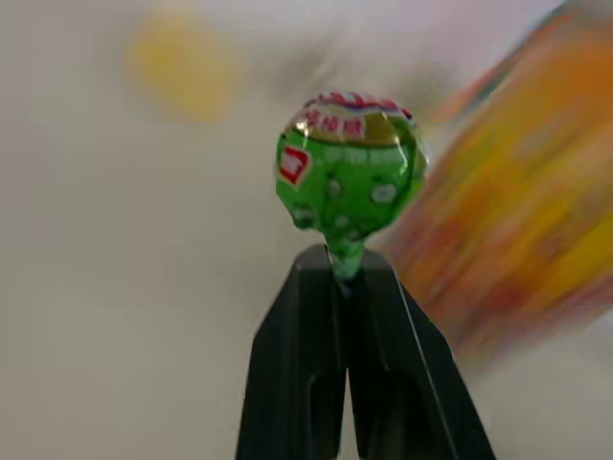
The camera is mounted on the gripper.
How far off is the spot at pixel (372, 174) from whoever took this picture? -> 0.06 m
What's the z-distance of the green lollipop @ (349, 177) from the camera? -> 0.06 m
The spot at pixel (335, 103) — depth? -> 0.07 m
